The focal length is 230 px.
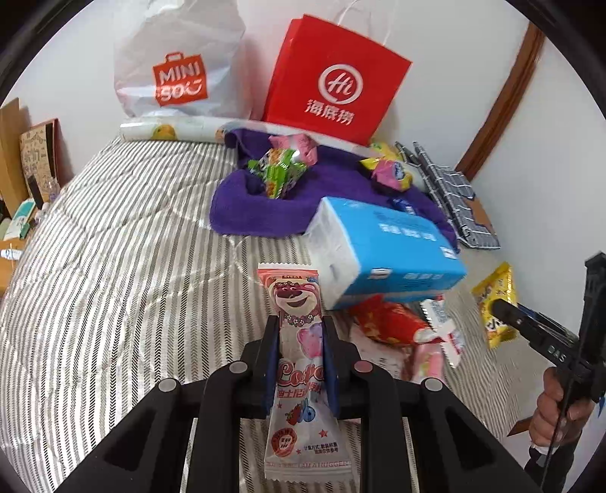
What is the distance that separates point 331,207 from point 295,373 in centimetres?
13.5

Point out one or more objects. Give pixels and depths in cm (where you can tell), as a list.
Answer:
- pink bear candy packet (299, 303): 12.2 cm
- purple towel (333, 177): 35.8 cm
- green packet (278, 174): 23.0 cm
- white plastic bag (178, 65)

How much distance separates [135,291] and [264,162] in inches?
7.13

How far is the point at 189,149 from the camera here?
30.4cm

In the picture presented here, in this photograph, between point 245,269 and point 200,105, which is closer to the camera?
point 245,269

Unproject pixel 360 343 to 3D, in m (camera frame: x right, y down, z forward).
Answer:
(0.044, 0.058, 0.156)

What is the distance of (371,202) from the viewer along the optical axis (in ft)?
1.130

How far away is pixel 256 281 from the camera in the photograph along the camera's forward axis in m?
0.185

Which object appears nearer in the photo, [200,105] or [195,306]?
[195,306]

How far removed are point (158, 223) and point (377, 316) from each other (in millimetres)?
208

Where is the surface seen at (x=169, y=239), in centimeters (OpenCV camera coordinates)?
(-11.4, -2.1, 18.3)

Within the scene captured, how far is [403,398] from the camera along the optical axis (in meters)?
0.066

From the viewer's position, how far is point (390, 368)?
0.458ft

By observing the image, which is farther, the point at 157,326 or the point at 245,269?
the point at 245,269

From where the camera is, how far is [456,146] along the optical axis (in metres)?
0.573

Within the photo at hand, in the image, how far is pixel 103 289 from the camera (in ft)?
0.429

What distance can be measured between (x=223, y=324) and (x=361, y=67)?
461 millimetres

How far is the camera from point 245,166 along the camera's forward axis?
27.5 centimetres
